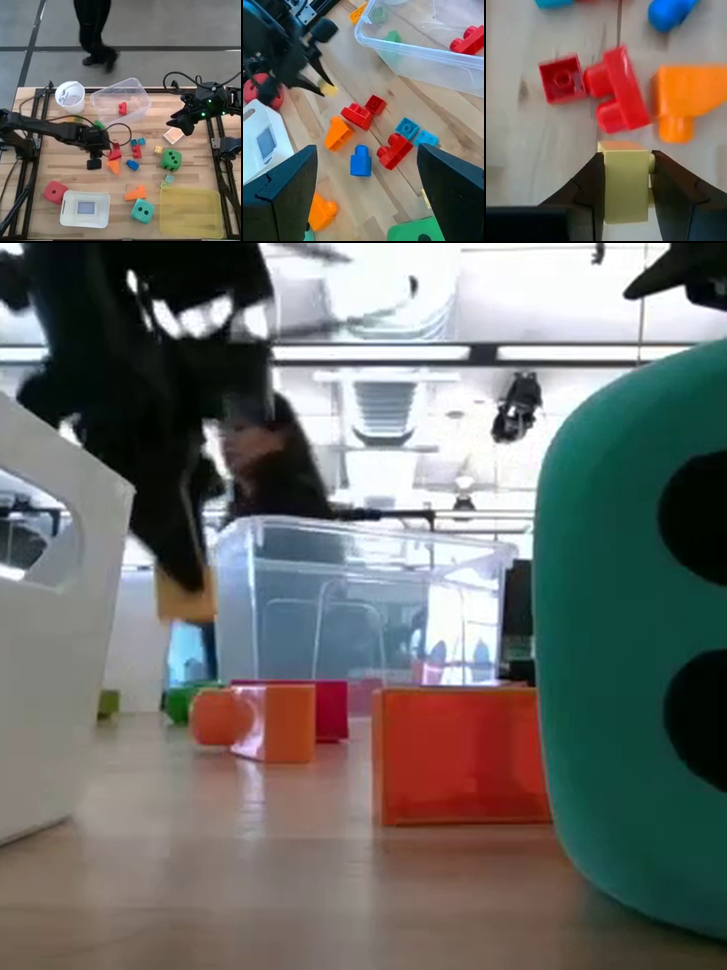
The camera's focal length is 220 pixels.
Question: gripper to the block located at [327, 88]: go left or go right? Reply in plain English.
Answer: Easy: left.

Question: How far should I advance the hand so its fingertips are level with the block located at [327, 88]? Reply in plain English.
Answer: Still 33.9 cm.

